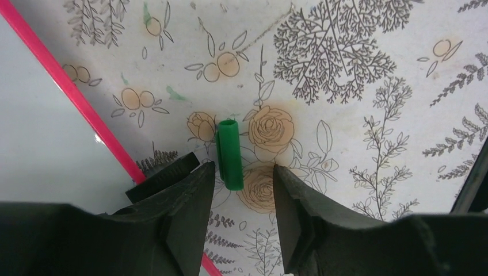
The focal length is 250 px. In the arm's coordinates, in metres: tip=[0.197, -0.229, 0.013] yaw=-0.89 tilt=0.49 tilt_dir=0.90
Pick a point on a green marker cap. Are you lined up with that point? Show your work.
Green marker cap: pixel (228, 130)
Going straight down, the gripper lands at: (241, 171)
Gap right in the picture ≈ -0.006 m
Gap up in the picture ≈ 0.027 m
Picture right, in the arm's axes = (cos(yaw), sin(yaw)) = (cos(-0.89), sin(-0.89)) = (0.629, -0.777)
Picture up, in the arm's axes = (-sin(yaw), cos(yaw)) = (0.777, 0.629)
Move = gap right * picture right + gap up * picture up = -0.006 * (0.629, -0.777) + 0.027 * (0.777, 0.629) = (0.017, 0.022) m
New position = tip + move = (0.197, -0.229) + (0.017, 0.022) = (0.214, -0.207) m
Distance to move = sqrt(0.017^2 + 0.022^2) = 0.028 m
Lined up (within 0.02 m)? 0.028 >= 0.02, so no
